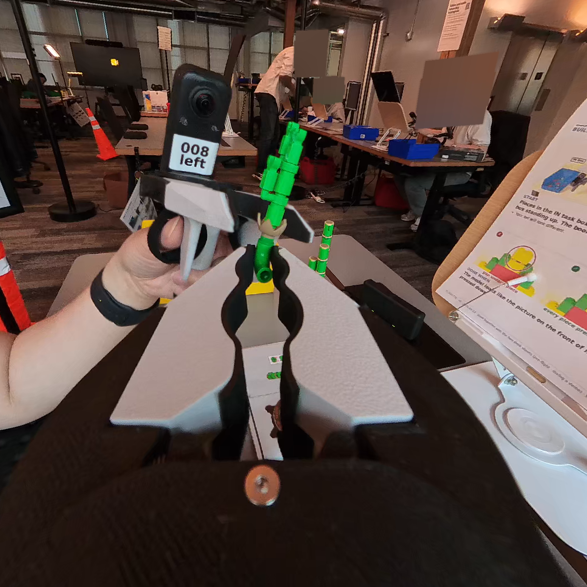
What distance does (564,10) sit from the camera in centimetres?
489.6

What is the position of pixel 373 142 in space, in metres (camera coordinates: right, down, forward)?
(0.722, -1.437, 2.809)

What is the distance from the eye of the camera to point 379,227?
2.95 meters

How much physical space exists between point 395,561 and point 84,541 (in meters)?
0.04

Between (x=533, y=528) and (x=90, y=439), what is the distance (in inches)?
3.10

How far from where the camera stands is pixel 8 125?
2350 mm

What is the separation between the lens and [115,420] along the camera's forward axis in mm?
63

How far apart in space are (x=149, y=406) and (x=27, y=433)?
0.40 metres

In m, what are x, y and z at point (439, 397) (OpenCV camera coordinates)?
(0.032, 0.022, 0.073)

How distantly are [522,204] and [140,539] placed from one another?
46.6cm

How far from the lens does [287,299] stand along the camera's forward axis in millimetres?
102

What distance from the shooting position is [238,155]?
5.461ft

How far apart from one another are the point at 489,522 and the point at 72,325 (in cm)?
35.2

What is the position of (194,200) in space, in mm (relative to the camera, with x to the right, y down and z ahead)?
(-52, -49, 149)

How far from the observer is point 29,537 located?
1.86 inches

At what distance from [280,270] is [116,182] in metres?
3.19

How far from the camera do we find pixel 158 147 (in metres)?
1.51

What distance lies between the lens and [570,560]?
341 mm
